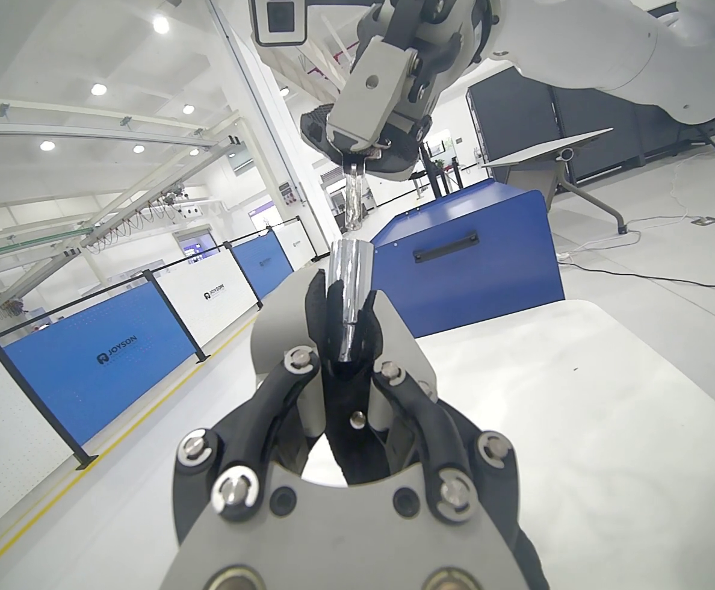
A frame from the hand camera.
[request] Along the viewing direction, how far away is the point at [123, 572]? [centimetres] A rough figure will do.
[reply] 102 cm
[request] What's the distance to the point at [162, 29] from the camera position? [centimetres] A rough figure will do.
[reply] 370 cm
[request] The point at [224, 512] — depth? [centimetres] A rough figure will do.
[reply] 5 cm
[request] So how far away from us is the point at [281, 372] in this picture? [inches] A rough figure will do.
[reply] 3 in
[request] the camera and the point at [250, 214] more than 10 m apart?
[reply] no
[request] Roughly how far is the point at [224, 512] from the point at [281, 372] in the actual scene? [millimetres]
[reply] 38 mm
